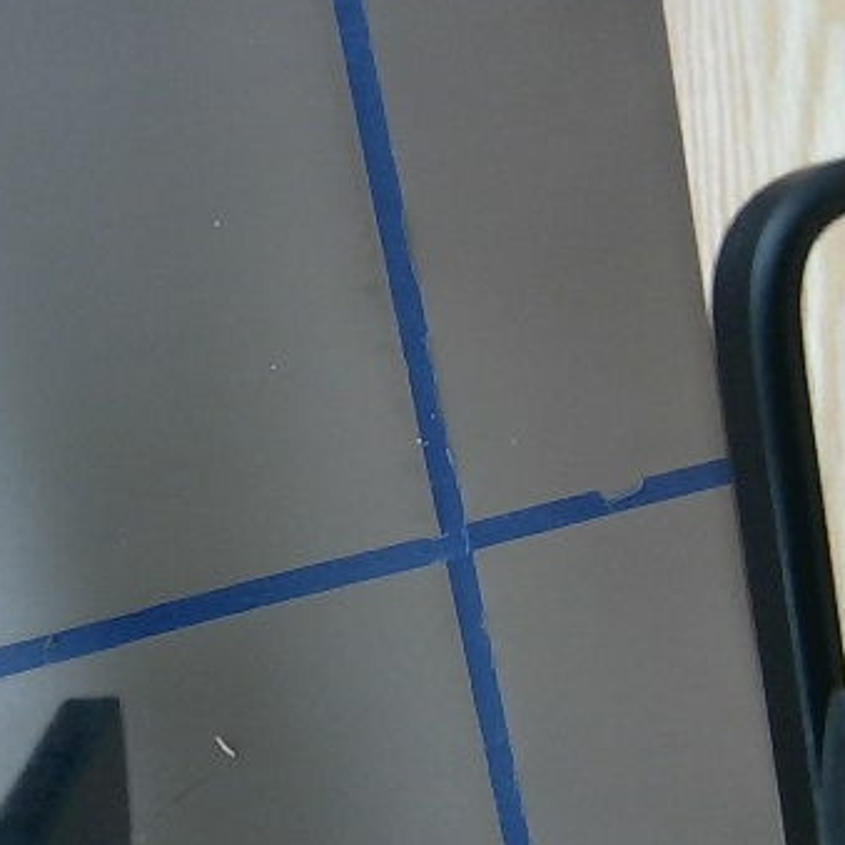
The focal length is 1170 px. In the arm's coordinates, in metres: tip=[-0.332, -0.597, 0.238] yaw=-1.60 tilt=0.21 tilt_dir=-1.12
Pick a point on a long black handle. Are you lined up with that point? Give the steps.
Long black handle: at (773, 599)
Going straight down, the gripper lands at: (307, 484)
Error right in the image ≈ 0.048 m
Error up in the image ≈ 0.013 m (as if seen from straight overhead; perspective puts the point's pixel below the landing spot)
Image right, in the arm's axes = (cos(yaw), sin(yaw)) = (cos(-1.60), sin(-1.60)) = (-0.029, -1.000)
Image up, in the arm's axes = (-sin(yaw), cos(yaw)) = (1.000, -0.029)
Move = error right × image right + error up × image up = 0.048 × (-0.029, -1.000) + 0.013 × (1.000, -0.029) = (0.012, -0.048) m
Target = tip + move = (-0.332, -0.597) + (0.012, -0.048) = (-0.320, -0.645) m
Distance to move = √(0.012² + (-0.048)²) = 0.049 m
Lined up (within 0.02 m)? 0.049 ≥ 0.02, so no
